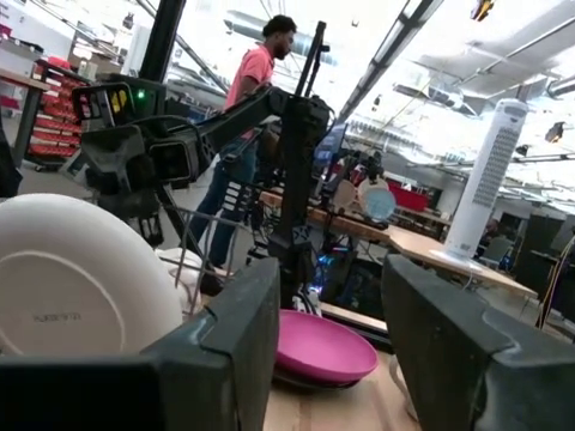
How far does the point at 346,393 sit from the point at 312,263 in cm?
25.9

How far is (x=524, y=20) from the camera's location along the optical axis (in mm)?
3749

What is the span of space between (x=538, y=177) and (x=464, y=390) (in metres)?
6.27

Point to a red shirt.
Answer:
[249,67]

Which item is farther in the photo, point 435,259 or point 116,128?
point 435,259

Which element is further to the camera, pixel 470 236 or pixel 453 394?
pixel 470 236

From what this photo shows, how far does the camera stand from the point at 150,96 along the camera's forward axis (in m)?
0.46

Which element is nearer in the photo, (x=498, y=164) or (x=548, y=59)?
(x=498, y=164)

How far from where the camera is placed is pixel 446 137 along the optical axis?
5.51m

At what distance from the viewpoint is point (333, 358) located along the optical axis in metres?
0.60

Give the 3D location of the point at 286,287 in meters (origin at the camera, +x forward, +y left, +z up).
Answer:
(0.749, 0.001, -0.140)

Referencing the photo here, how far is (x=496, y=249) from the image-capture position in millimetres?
4917

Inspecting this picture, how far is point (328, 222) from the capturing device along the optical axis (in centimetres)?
233.7

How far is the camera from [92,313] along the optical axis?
294 mm

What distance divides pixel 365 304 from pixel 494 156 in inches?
50.59

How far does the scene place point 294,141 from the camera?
2.252ft

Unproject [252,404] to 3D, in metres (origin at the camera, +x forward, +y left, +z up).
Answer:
(0.073, 0.007, -0.036)

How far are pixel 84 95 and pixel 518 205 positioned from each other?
585.9 centimetres
